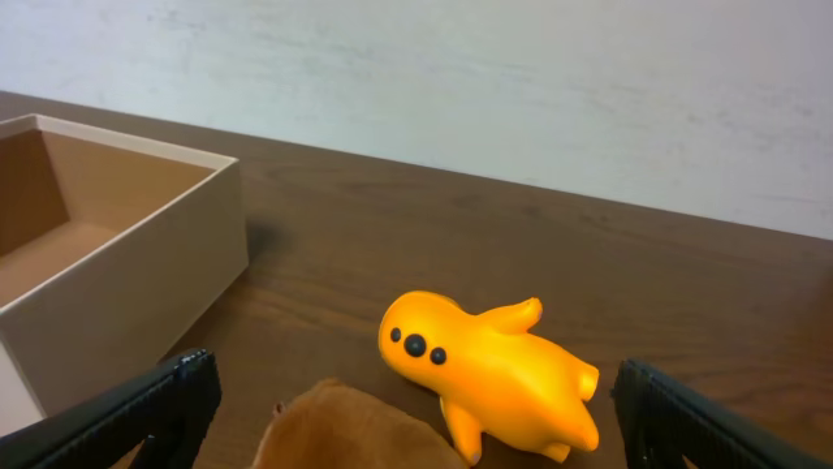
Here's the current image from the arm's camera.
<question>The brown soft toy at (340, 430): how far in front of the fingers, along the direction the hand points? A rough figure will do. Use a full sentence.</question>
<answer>To be level with the brown soft toy at (340, 430), the gripper must still advance 7 cm.</answer>
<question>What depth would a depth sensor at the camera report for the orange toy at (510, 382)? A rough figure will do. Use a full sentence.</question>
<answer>The image puts the orange toy at (510, 382) at a depth of 24 cm.</answer>
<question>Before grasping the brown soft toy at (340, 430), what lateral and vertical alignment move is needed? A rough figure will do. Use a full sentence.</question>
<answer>The gripper is lined up with the brown soft toy at (340, 430) once it moves 3 cm to the left and 9 cm down.</answer>
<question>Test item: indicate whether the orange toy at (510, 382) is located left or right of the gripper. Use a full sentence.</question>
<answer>To line up with the orange toy at (510, 382), the gripper must shift right.</answer>
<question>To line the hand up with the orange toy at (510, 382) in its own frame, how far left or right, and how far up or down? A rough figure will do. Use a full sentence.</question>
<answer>The alignment correction needed for the orange toy at (510, 382) in gripper coordinates is 5 cm to the right and 10 cm down.</answer>
